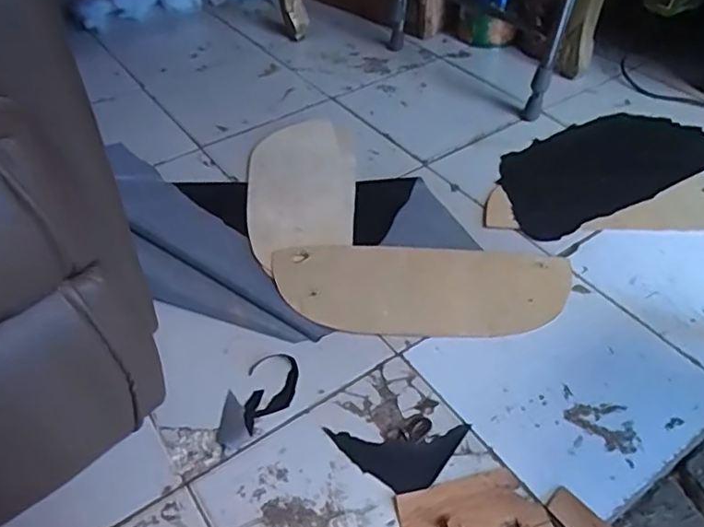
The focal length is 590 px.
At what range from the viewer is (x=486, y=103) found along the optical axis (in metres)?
1.235

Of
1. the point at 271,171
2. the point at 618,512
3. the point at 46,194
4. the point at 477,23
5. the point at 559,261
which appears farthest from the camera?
the point at 477,23

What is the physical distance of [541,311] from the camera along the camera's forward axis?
31.90 inches

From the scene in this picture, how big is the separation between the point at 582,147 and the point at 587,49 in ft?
0.948

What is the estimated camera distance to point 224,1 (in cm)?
164.3

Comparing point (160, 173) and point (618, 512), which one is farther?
point (160, 173)

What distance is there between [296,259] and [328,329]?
0.430ft

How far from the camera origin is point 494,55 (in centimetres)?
136.7

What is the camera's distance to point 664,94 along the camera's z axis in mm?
1178

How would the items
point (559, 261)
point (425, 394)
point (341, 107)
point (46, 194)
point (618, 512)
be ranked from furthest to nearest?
point (341, 107) → point (559, 261) → point (425, 394) → point (618, 512) → point (46, 194)

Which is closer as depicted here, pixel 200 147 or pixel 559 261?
pixel 559 261

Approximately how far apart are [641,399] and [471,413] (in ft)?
0.680

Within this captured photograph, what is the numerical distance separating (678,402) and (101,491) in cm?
70.3

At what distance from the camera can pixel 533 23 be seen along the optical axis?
4.171 ft

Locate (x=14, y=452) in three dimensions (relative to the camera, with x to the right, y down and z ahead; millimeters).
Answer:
(-271, 152, 480)

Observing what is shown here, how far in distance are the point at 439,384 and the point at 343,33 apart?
3.284 ft

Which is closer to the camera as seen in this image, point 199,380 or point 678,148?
point 199,380

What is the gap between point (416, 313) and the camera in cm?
80.9

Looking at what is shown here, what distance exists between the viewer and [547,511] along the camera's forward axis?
624 mm

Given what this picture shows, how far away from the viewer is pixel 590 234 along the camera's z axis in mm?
912

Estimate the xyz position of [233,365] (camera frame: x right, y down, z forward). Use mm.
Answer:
(-152, 131, 764)

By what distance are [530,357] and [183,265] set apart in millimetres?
507

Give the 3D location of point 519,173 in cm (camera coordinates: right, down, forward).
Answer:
(29.2, -15.8, 103.3)
